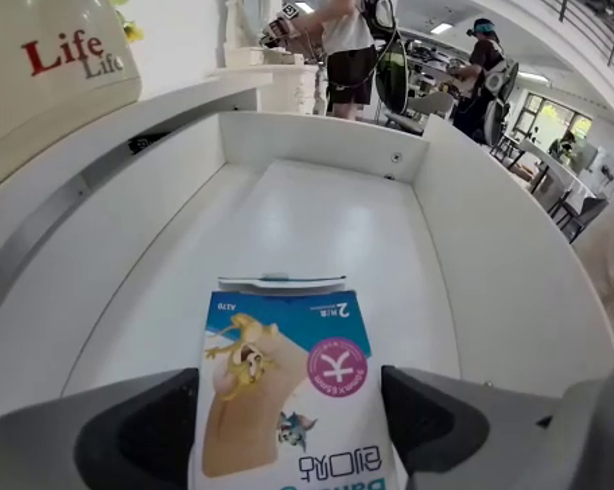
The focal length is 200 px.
**Figure out whether the spot at 405,334 or the spot at 470,203 is nearer the camera.
(a) the spot at 405,334
(b) the spot at 470,203**
a

**Who's closer to the camera, the spot at 259,168 or the spot at 446,347?
(a) the spot at 259,168
(b) the spot at 446,347**
b

**Estimate depth: the spot at 193,209.
(a) 4 inches
(b) 8 inches**
b

